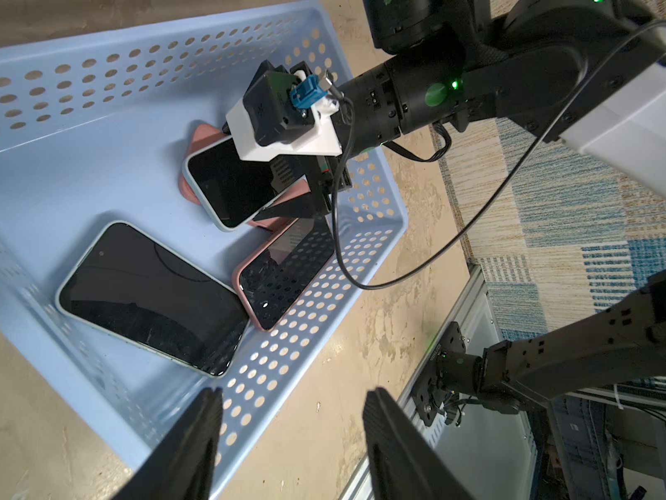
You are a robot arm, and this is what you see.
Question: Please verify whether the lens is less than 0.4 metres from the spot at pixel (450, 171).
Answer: No.

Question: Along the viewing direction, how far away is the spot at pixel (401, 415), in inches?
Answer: 3.2 inches.

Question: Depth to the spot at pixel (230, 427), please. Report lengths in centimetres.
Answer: 20.1 centimetres.

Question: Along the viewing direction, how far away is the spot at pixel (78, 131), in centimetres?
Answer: 18.6 centimetres.

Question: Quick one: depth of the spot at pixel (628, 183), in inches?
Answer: 21.1 inches.

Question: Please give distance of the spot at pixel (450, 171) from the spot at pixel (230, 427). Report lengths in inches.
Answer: 25.6 inches.

